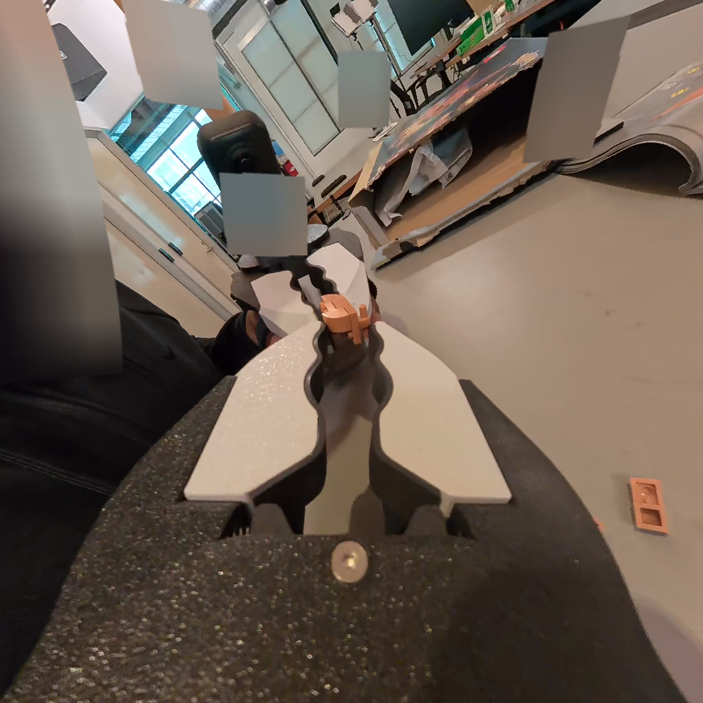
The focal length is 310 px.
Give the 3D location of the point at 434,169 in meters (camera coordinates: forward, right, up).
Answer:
(0.416, 0.111, 0.246)

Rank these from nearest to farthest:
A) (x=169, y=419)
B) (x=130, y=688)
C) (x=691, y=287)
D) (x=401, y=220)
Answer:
1. (x=130, y=688)
2. (x=691, y=287)
3. (x=169, y=419)
4. (x=401, y=220)

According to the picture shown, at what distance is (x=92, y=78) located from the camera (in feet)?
9.94

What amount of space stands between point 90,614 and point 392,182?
51.2 centimetres

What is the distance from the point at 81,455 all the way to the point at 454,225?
0.37 m

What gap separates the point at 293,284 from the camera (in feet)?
0.63

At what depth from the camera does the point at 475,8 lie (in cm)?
255.4

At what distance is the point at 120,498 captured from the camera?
0.201 ft

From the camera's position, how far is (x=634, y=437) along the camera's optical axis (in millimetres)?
129

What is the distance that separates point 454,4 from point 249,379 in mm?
6043

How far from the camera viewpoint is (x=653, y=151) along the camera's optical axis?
0.752ft

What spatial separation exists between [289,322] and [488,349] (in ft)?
0.43

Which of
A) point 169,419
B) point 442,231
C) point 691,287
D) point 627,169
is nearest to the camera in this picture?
point 691,287

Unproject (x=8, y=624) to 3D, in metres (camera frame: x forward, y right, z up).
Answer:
(0.122, -0.136, -0.108)

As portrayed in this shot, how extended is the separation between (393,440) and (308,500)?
2.5 cm

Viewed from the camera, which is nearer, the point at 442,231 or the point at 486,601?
the point at 486,601

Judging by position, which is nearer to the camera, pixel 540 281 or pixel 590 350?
pixel 590 350

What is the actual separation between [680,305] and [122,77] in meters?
4.85

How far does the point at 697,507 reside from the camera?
10.6cm

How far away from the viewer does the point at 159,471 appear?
0.07 meters

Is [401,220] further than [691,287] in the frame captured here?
Yes

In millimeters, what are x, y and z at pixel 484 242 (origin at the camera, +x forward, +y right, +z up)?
(289, 124, 103)

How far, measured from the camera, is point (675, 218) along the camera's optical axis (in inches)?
7.20
